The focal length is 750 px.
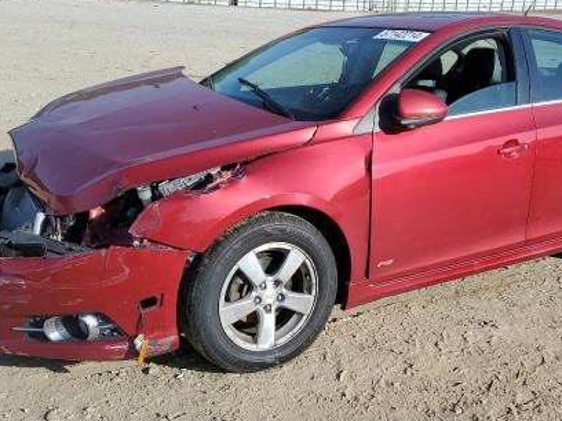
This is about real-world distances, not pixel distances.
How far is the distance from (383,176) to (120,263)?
1327mm

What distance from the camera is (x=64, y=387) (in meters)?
3.43

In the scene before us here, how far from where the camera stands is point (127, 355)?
10.8ft

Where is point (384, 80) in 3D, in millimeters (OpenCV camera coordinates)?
(534, -669, 3822)

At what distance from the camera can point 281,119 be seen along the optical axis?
3737mm

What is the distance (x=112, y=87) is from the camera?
4.76m

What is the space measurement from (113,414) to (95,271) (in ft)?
2.03

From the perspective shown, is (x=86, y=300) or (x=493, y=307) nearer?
(x=86, y=300)

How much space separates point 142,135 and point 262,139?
59cm

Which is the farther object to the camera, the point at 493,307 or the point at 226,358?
the point at 493,307

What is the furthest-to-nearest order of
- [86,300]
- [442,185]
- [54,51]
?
[54,51]
[442,185]
[86,300]

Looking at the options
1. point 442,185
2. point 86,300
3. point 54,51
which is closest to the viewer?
point 86,300

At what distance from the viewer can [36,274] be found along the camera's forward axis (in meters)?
3.18

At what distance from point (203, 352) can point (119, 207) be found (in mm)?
754

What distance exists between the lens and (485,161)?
3979 mm

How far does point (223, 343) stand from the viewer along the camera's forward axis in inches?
135

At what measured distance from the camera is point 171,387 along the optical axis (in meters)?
3.45

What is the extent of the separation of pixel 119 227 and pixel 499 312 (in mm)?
2233

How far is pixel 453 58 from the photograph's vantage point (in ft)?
13.6

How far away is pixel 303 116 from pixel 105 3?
144 feet

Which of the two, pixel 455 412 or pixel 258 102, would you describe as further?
pixel 258 102

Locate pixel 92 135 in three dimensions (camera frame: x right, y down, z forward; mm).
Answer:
(-918, -368, 3709)

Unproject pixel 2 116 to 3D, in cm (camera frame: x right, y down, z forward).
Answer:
(-323, -110, 883)
